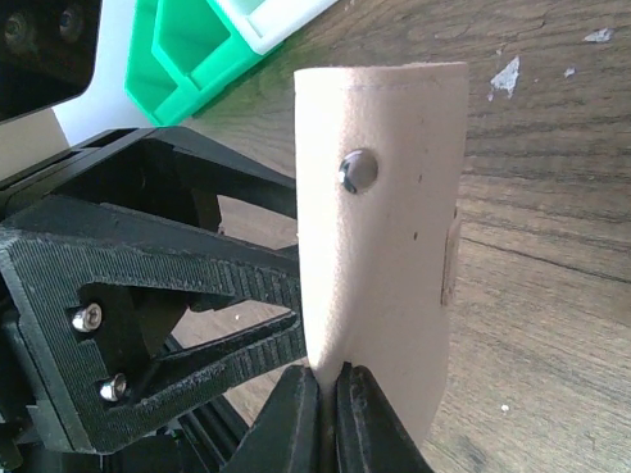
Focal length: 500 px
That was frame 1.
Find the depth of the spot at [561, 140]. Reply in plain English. It's 202 millimeters away.
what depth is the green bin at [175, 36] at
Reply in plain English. Around 470 millimeters.
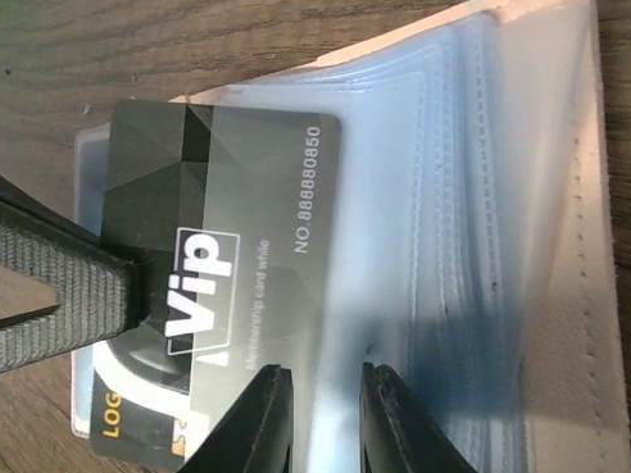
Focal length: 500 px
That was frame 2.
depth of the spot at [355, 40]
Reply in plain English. About 115 millimeters from the camera.
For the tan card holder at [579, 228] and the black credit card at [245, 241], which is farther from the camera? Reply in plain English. The black credit card is more distant.
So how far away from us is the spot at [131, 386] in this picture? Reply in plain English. Around 125 millimeters.
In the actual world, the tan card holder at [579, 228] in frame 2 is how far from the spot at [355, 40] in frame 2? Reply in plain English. Looks like 67 millimeters.
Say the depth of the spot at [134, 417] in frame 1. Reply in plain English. The spot at [134, 417] in frame 1 sits about 125 millimeters away.
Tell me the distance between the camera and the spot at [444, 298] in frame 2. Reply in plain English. Maybe 90 millimeters.
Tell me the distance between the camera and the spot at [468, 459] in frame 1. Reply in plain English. It's roughly 222 millimeters from the lens.
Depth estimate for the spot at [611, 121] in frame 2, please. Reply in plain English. It's 81 millimeters away.
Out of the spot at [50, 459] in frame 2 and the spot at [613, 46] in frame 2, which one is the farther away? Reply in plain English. I'd go with the spot at [50, 459] in frame 2.
